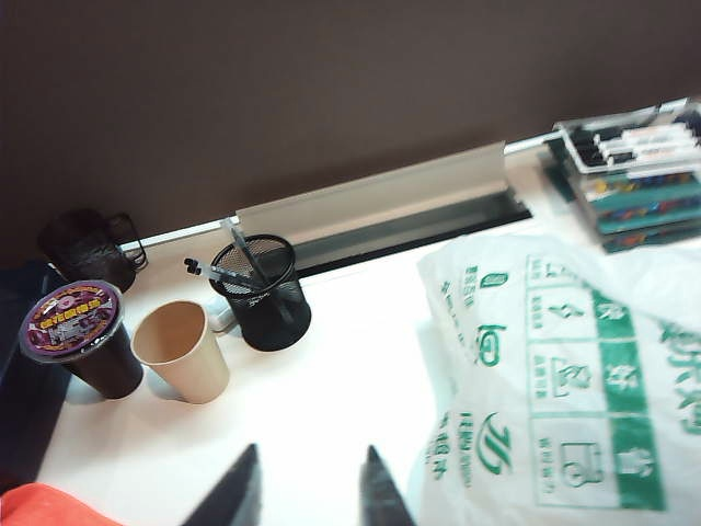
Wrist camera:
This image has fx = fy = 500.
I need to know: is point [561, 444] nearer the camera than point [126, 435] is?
yes
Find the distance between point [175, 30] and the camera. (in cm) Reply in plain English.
The camera is 51.0 centimeters from point [175, 30].
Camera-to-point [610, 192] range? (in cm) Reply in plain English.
The camera is 58.3 centimeters from point [610, 192].
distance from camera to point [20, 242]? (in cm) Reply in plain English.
The depth is 64.8 centimeters.
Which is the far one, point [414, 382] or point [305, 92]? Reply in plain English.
That would be point [305, 92].
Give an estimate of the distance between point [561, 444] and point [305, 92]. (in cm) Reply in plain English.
approx 46.4 centimeters
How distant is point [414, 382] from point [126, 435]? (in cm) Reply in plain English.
They're about 29.7 centimeters apart.
